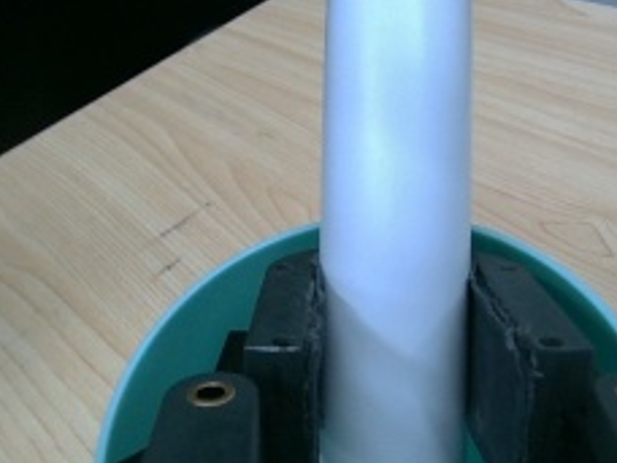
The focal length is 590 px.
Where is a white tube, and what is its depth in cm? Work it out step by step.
Position in the image: (393, 177)
Opposite edges: (324, 261), (468, 263)
Size in pixels = √((468 − 324)² + (263 − 261)²) = 144 px
Real size ≈ 2.2 cm
Distance from the camera = focal length × real size ÷ size in pixels = 590 × 2.2 ÷ 144 = 9.0 cm
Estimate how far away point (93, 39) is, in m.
0.764
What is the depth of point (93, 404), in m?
0.221
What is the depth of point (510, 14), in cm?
37.1
